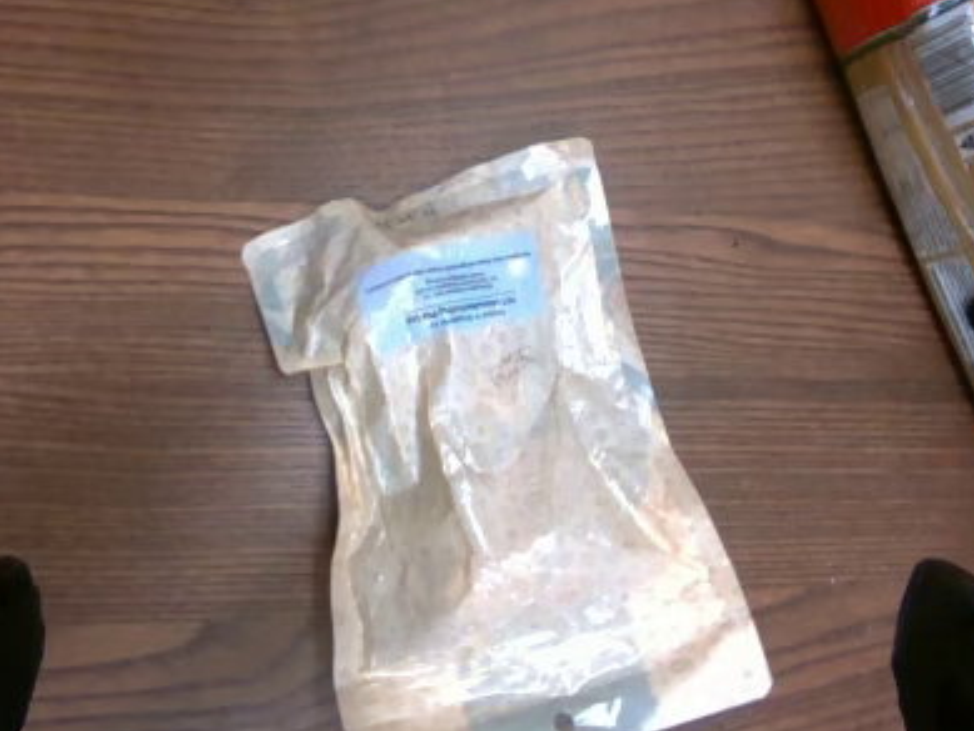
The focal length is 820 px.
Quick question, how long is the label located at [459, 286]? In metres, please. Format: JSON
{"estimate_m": 0.072}
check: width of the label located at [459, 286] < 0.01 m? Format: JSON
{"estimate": false}
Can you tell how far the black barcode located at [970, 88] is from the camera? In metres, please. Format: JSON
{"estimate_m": 0.328}
